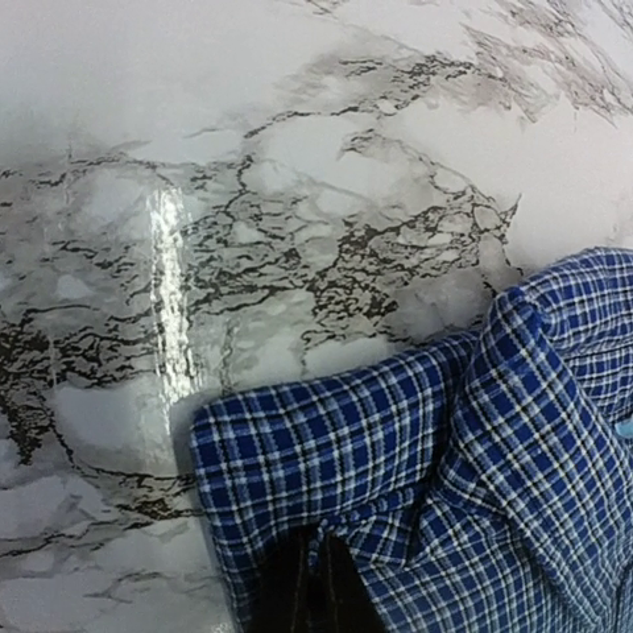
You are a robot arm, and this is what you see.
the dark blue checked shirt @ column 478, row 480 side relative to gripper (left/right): right
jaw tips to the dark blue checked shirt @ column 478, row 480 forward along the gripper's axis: 1.4cm
